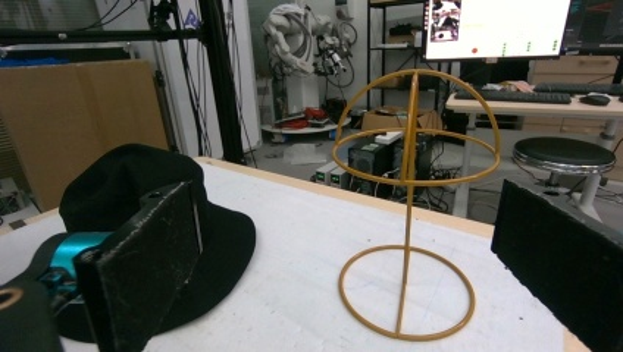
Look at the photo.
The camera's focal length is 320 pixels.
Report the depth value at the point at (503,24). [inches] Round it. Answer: around 58 in
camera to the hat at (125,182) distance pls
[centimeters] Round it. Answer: around 36 cm
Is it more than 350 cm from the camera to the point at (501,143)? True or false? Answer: false
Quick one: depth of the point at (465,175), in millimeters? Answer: around 1839 mm
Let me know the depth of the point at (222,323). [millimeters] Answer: around 356 mm
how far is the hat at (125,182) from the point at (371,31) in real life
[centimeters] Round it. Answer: around 348 cm
